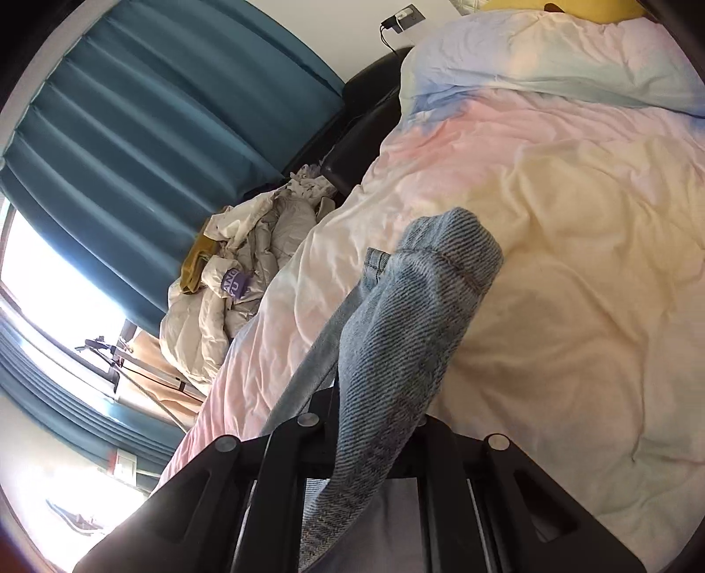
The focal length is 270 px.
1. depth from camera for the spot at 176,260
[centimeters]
111.7
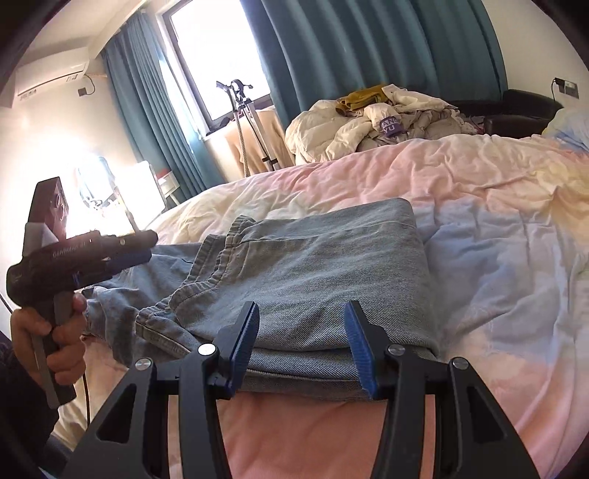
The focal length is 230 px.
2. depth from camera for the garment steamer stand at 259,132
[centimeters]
116.2
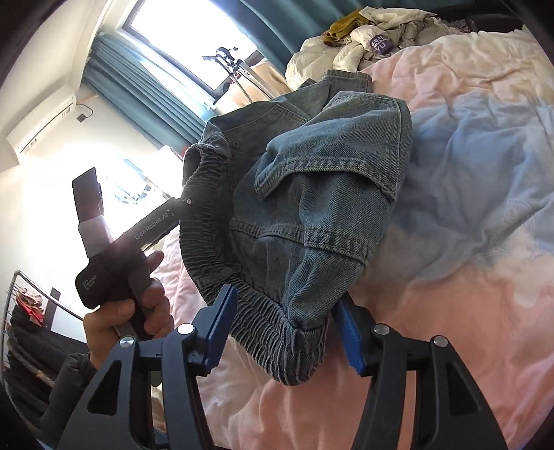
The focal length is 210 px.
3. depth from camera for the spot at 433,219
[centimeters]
14.7
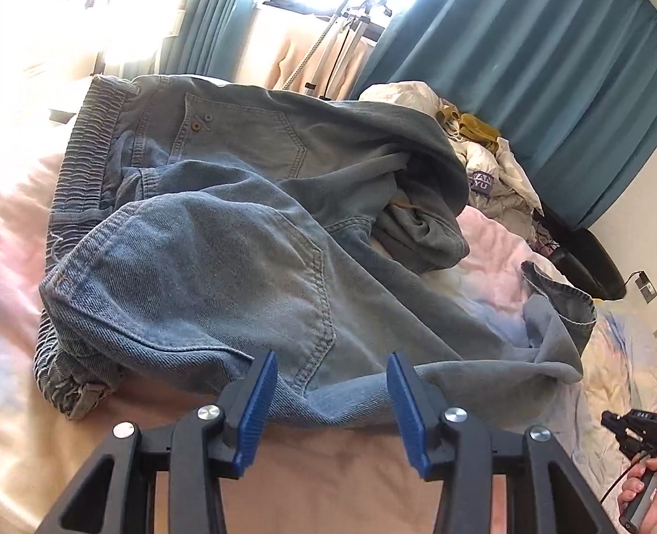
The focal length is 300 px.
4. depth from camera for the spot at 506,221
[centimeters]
103.0
